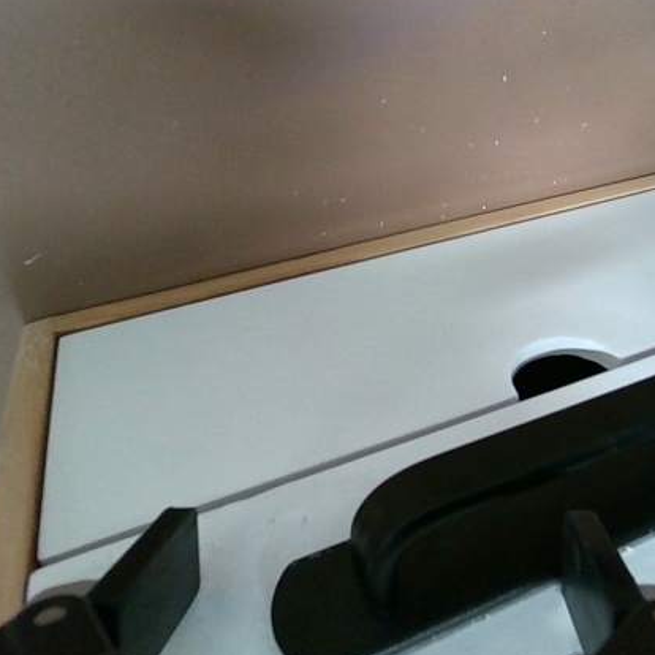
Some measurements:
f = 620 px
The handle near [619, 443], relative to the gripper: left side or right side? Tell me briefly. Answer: Right for the handle near [619, 443].
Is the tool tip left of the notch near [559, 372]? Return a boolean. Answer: true
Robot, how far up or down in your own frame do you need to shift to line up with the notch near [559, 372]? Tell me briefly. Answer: A correction of 1.1 inches up.
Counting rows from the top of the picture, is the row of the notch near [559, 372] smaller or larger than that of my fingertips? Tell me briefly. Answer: The row number is smaller for the notch near [559, 372].
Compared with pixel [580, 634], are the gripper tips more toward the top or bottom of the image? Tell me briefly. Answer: The gripper tips are closer to the top edge than pixel [580, 634].
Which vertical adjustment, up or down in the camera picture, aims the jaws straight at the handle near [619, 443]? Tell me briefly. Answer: Up, in the image.
